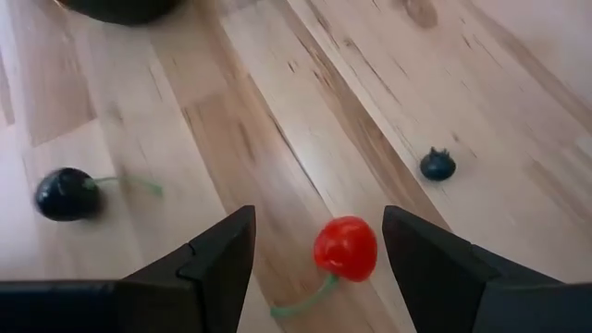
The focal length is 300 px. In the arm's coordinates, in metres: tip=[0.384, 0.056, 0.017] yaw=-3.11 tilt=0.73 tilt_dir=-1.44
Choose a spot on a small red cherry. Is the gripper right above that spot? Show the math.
Small red cherry: pixel (344, 249)
Going straight down, the gripper lands at: (325, 228)
Error right in the image ~ 0.007 m
Error up in the image ~ -0.009 m
Image right, in the arm's axes = (cos(yaw), sin(yaw)) = (cos(-3.11), sin(-3.11)) = (-1.000, -0.032)
Image up, in the arm's axes = (-sin(yaw), cos(yaw)) = (0.032, -1.000)
Move = error right * image right + error up * image up = 0.007 * (-1.000, -0.032) + (-0.009) * (0.032, -1.000) = (-0.007, 0.009) m
Goal = tip + move = (0.384, 0.056) + (-0.007, 0.009) = (0.377, 0.065) m
Distance to move = sqrt((-0.007)**2 + 0.009**2) = 0.011 m
Lined up (within 0.02 m)? 0.011 < 0.02, so yes
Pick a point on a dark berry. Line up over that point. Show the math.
Dark berry: pixel (437, 165)
Going straight down, the gripper lands at: (325, 228)
Error right in the image ~ 0.052 m
Error up in the image ~ 0.028 m
Image right, in the arm's axes = (cos(yaw), sin(yaw)) = (cos(-3.11), sin(-3.11)) = (-1.000, -0.032)
Image up, in the arm's axes = (-sin(yaw), cos(yaw)) = (0.032, -1.000)
Move = error right * image right + error up * image up = 0.052 * (-1.000, -0.032) + 0.028 * (0.032, -1.000) = (-0.051, -0.030) m
Goal = tip + move = (0.384, 0.056) + (-0.051, -0.030) = (0.333, 0.026) m
Distance to move = sqrt((-0.051)**2 + (-0.030)**2) = 0.059 m
Lined up to begin with (within 0.02 m)? 0.059 >= 0.02, so no
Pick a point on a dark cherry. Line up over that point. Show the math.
Dark cherry: pixel (65, 195)
Going straight down, the gripper lands at: (325, 228)
Error right in the image ~ -0.118 m
Error up in the image ~ 0.016 m
Image right, in the arm's axes = (cos(yaw), sin(yaw)) = (cos(-3.11), sin(-3.11)) = (-1.000, -0.032)
Image up, in the arm's axes = (-sin(yaw), cos(yaw)) = (0.032, -1.000)
Move = error right * image right + error up * image up = -0.118 * (-1.000, -0.032) + 0.016 * (0.032, -1.000) = (0.119, -0.012) m
Goal = tip + move = (0.384, 0.056) + (0.119, -0.012) = (0.503, 0.044) m
Distance to move = sqrt(0.119**2 + (-0.012)**2) = 0.120 m
Lined up to begin with (within 0.02 m)? 0.120 >= 0.02, so no
